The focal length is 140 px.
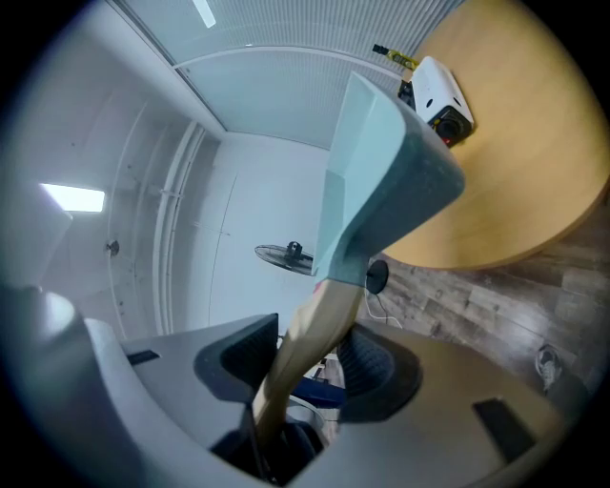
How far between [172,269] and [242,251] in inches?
52.89

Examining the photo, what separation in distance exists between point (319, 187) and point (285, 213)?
0.526 metres

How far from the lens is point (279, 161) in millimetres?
1674

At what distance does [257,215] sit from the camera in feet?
5.896

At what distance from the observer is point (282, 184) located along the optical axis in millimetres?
1713

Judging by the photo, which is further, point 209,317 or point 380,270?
point 209,317

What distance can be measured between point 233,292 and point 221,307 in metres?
0.428

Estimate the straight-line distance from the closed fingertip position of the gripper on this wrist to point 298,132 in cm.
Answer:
170.3

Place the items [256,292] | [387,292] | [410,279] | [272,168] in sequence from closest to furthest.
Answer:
1. [410,279]
2. [387,292]
3. [272,168]
4. [256,292]

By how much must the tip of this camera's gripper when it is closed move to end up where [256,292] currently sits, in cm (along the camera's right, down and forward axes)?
(-69.4, 67.1, 185.0)

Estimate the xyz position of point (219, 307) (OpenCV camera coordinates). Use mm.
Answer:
(-1409, 1075, 2045)

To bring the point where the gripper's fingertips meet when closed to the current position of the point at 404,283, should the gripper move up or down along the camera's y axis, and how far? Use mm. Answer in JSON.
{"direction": "down", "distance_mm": 318}

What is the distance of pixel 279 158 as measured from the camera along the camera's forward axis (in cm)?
166.9

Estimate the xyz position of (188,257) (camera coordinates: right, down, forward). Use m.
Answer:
(-1.910, 0.258, 1.961)

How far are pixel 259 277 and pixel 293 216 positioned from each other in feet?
3.139

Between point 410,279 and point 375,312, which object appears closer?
point 410,279

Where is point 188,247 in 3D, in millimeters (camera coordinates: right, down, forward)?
(-1879, 85, 1937)

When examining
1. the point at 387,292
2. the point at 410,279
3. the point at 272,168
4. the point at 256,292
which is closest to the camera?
the point at 410,279

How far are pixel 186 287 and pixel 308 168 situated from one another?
9.049 feet

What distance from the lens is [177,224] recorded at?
5.496ft

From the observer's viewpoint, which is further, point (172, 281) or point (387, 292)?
point (172, 281)

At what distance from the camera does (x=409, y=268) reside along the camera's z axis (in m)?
1.112

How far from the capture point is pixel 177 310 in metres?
2.090

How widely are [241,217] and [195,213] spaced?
2.690 ft

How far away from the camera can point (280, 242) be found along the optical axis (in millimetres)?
1817

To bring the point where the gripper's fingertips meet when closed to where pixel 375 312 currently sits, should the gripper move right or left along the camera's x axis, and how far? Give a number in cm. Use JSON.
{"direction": "right", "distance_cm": 76.5}

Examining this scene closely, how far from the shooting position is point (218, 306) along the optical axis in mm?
2043
